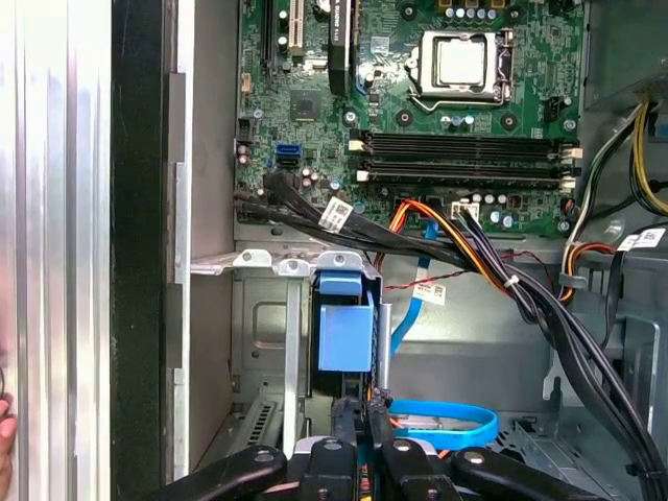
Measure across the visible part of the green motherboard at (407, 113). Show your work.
True size ≈ 24.3 cm
Edge pixels: (238, 110), (578, 118)
Size in pixels = √((578 - 238)² + (118 - 110)²) = 340 px
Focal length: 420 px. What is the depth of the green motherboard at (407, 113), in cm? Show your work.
Distance from the camera = focal length × true size / size in pixels = 420 × 24.3 / 340 = 30.0 cm
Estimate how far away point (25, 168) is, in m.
0.317
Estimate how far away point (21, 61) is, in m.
0.312
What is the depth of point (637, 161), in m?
0.271
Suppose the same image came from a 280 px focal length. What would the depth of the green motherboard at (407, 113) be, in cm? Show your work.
Distance from the camera = focal length × true size / size in pixels = 280 × 24.3 / 340 = 20.0 cm
